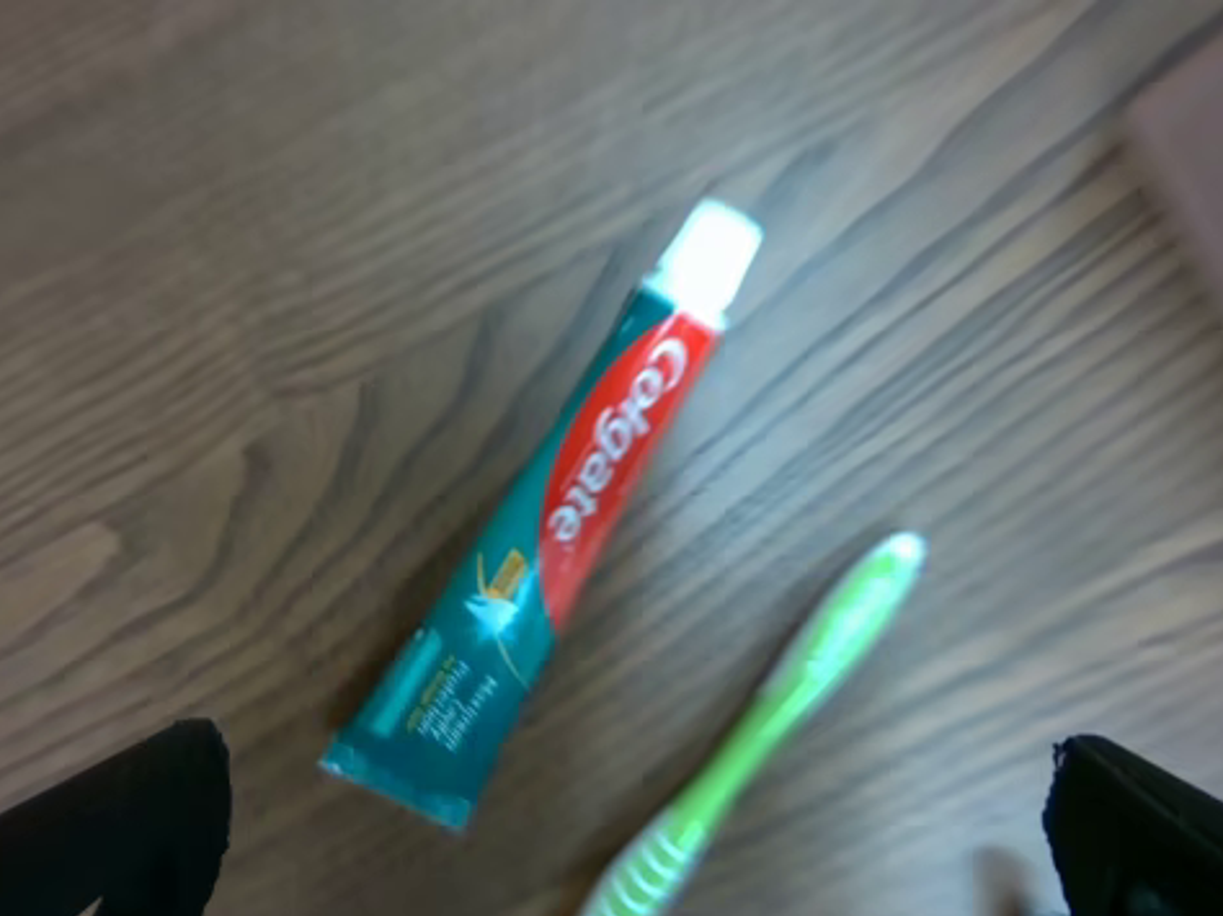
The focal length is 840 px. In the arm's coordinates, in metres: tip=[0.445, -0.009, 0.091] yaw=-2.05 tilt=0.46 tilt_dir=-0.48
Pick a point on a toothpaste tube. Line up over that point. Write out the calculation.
Toothpaste tube: at (416, 749)
Going straight down, the gripper lands at: (643, 615)
Error right in the picture: about -0.049 m
Error up in the picture: about -0.029 m
Picture right, in the arm's axes = (cos(yaw), sin(yaw)) = (cos(-2.05), sin(-2.05)) = (-0.461, -0.887)
Picture up, in the arm's axes = (-sin(yaw), cos(yaw)) = (0.887, -0.461)
Move = error right * picture right + error up * picture up = -0.049 * (-0.461, -0.887) + (-0.029) * (0.887, -0.461) = (-0.003, 0.057) m
Target = tip + move = (0.445, -0.009) + (-0.003, 0.057) = (0.442, 0.048) m
Distance to move = sqrt((-0.003)^2 + 0.057^2) = 0.057 m
Lined up before moving (within 0.02 m)? 0.057 >= 0.02, so no
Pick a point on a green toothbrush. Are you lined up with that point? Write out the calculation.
Green toothbrush: at (638, 886)
Going straight down, the gripper lands at: (643, 615)
Error right in the picture: about 0.000 m
Error up in the picture: about -0.059 m
Picture right, in the arm's axes = (cos(yaw), sin(yaw)) = (cos(-2.05), sin(-2.05)) = (-0.461, -0.887)
Picture up, in the arm's axes = (-sin(yaw), cos(yaw)) = (0.887, -0.461)
Move = error right * picture right + error up * picture up = 0.000 * (-0.461, -0.887) + (-0.059) * (0.887, -0.461) = (-0.052, 0.027) m
Target = tip + move = (0.445, -0.009) + (-0.052, 0.027) = (0.393, 0.018) m
Distance to move = sqrt((-0.052)^2 + 0.027^2) = 0.059 m
Lined up (within 0.02 m)? 0.059 >= 0.02, so no
